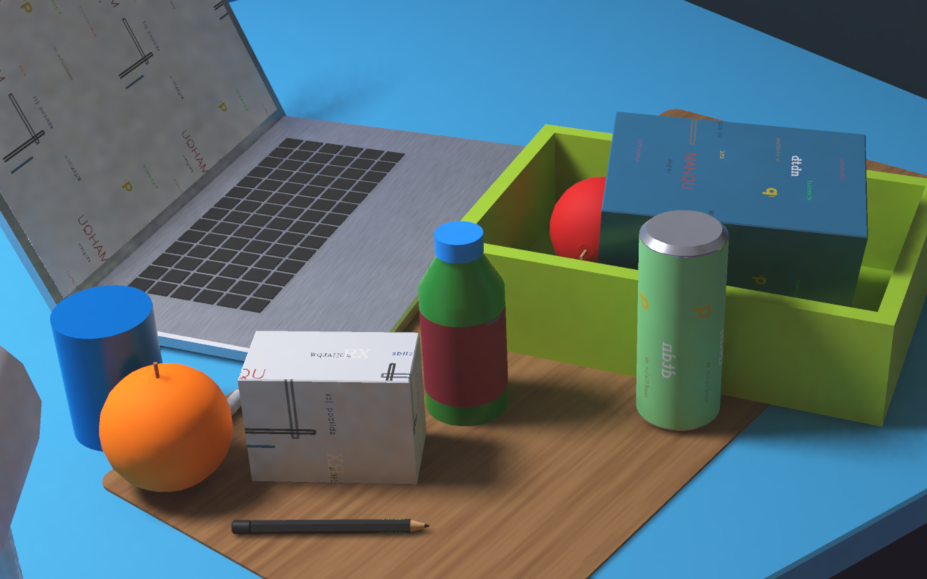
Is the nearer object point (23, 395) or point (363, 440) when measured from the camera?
point (23, 395)

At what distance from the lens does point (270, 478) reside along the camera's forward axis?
3.087 feet

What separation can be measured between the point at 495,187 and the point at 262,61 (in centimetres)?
50.0

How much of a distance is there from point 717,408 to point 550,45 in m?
0.64

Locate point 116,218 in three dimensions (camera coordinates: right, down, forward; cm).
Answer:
(-26.2, -5.3, 116.4)

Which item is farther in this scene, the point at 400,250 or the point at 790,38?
the point at 790,38

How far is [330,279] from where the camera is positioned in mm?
1126

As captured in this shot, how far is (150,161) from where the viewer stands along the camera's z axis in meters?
1.21

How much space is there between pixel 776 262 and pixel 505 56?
0.58m

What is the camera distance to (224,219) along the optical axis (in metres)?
1.21

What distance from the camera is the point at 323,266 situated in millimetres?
1142

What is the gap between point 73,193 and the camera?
3.711ft

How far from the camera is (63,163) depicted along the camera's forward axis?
112.8 centimetres

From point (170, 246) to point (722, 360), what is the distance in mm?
448

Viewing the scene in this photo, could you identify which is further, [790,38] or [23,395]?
[790,38]

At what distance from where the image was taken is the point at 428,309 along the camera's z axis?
0.95 m

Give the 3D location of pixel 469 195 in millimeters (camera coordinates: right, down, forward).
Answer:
(5, -75, 1228)
